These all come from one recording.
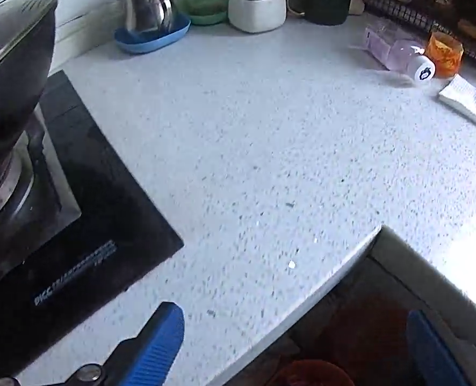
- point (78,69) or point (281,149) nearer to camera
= point (281,149)
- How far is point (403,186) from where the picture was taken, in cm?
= 28.7
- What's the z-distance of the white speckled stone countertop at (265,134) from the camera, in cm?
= 34.0
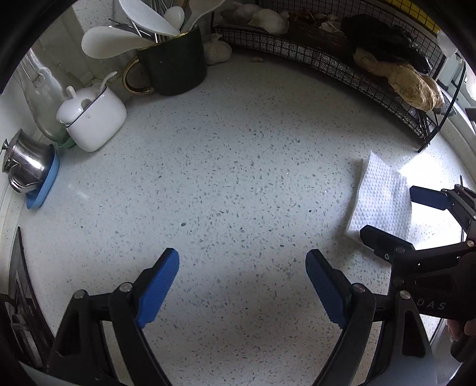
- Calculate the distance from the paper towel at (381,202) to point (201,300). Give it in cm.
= 17.9
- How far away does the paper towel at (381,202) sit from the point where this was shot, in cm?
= 13.3
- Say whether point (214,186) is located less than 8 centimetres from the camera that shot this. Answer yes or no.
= no
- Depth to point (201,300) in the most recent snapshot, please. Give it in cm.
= 12.3
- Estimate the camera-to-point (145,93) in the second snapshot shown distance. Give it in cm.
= 20.4
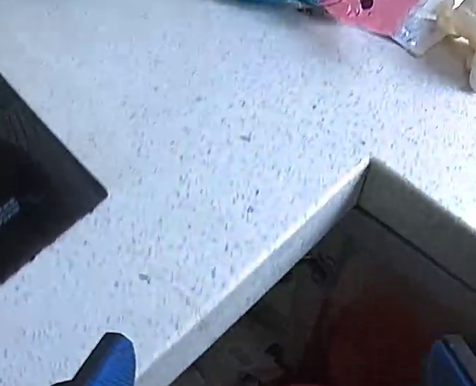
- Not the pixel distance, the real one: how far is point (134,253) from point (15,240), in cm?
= 7.7
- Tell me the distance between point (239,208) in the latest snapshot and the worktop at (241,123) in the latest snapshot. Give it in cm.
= 7.0
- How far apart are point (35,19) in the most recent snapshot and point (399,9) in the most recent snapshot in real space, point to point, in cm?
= 35.8
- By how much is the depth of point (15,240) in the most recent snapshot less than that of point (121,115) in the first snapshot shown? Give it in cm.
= 13.9
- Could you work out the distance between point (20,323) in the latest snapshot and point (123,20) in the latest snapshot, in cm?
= 29.3
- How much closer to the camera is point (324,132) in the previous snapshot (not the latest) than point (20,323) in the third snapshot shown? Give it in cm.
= 4.4
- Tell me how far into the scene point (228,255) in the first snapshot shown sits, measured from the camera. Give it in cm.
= 25.7
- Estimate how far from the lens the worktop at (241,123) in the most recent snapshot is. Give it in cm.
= 29.8
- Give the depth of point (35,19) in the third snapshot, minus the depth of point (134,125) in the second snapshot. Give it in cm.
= 21.1
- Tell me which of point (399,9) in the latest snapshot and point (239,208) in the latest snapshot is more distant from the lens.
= point (399,9) in the latest snapshot
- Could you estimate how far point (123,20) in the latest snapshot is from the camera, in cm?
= 39.0
